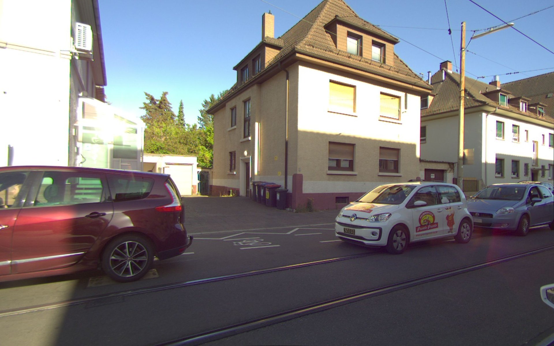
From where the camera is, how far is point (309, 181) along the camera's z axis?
1343 centimetres

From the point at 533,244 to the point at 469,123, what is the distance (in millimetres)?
18341

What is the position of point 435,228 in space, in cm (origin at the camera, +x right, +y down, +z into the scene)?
(356, 117, 647)

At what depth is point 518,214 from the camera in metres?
8.06

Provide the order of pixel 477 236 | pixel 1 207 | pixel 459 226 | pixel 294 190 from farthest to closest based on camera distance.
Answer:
pixel 294 190
pixel 477 236
pixel 459 226
pixel 1 207

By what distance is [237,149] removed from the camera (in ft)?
59.9

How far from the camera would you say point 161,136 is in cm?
4028

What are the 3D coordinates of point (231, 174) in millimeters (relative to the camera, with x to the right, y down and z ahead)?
(-3204, -71, 19200)

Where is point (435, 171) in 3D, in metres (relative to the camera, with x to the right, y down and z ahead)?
(10.57, -0.20, 19.16)

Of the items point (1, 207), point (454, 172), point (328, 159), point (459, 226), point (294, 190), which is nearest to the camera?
point (1, 207)

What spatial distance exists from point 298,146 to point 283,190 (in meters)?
2.10

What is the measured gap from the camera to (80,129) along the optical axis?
10.8 m

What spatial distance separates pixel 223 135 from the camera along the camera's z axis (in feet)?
68.0

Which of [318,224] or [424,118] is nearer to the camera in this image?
[318,224]

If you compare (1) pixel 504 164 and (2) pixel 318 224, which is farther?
(1) pixel 504 164

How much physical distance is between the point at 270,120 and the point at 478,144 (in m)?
16.6

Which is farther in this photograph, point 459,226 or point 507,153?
point 507,153

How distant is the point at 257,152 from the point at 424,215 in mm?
11232

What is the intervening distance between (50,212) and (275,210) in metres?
8.83

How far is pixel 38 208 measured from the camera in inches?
142

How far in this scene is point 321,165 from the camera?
13764 mm

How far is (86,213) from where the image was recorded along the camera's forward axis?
3.82 metres

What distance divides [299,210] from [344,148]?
4554mm
